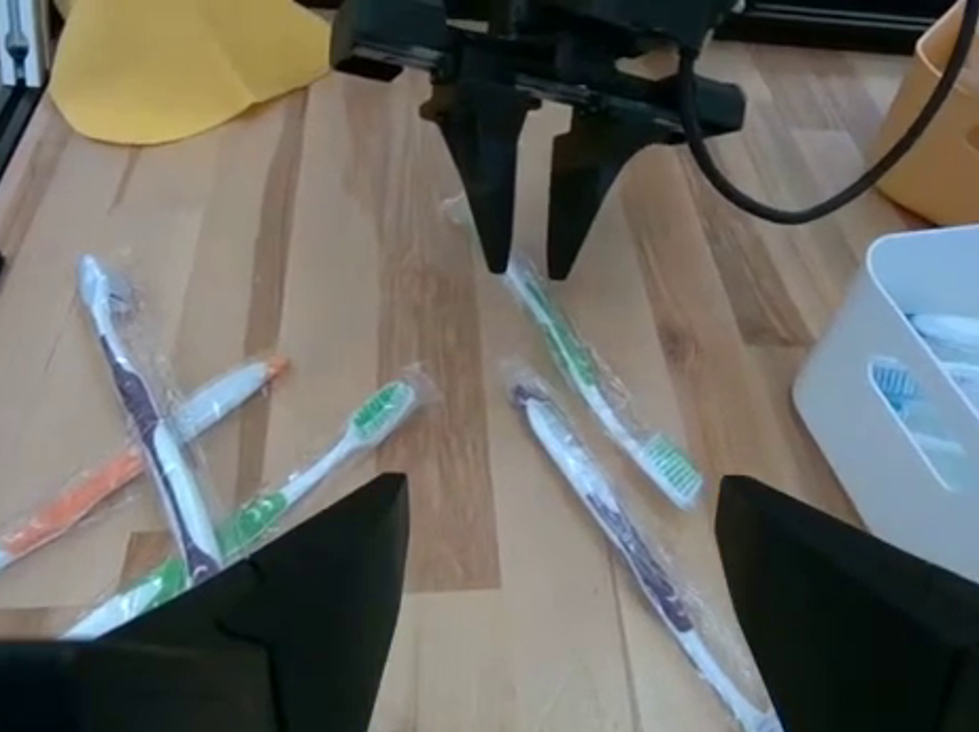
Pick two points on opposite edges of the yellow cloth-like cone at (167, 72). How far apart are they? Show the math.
Actual size ≈ 14.5 cm
Opposite edges: (52, 72), (323, 72)
Size in the image = 323 − 52 = 271 px
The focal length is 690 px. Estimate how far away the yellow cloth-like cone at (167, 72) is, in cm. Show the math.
Distance = focal length × actual size ÷ size in the image = 690 × 14.5 ÷ 271 = 36.9 cm
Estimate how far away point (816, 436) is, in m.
0.306
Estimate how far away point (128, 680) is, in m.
0.040
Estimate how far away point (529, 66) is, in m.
0.277
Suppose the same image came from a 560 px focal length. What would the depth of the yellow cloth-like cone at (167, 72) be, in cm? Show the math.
Distance = focal length × actual size ÷ size in the image = 560 × 14.5 ÷ 271 = 30.0 cm
